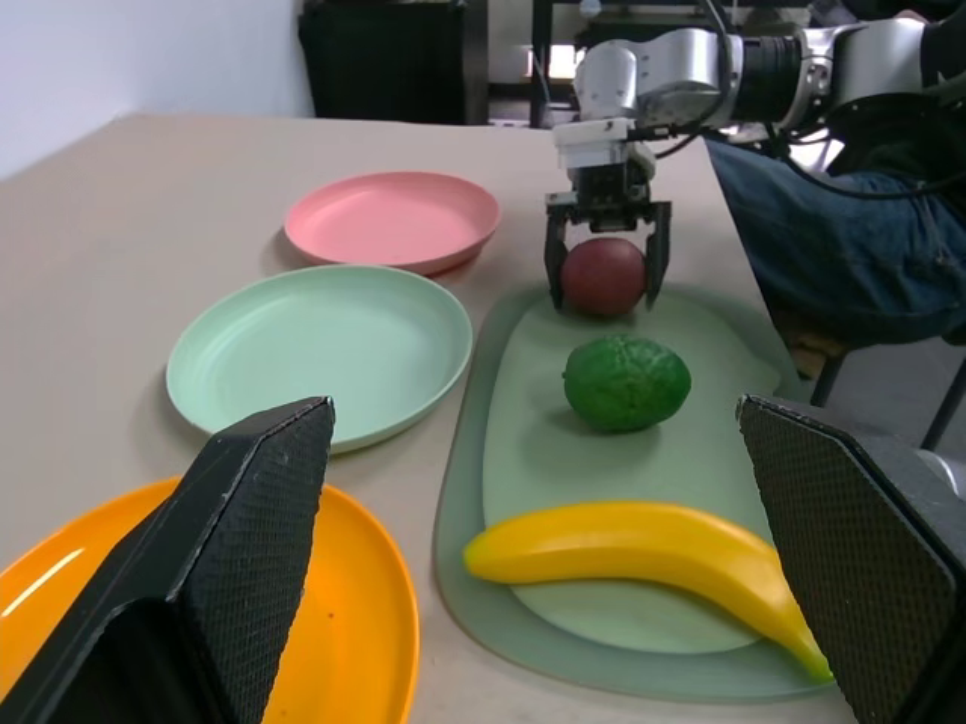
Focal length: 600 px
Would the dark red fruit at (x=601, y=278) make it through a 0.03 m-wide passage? no
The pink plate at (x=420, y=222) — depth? The pink plate at (x=420, y=222) sits about 0.557 m away.
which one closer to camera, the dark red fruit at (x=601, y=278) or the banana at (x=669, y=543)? The banana.
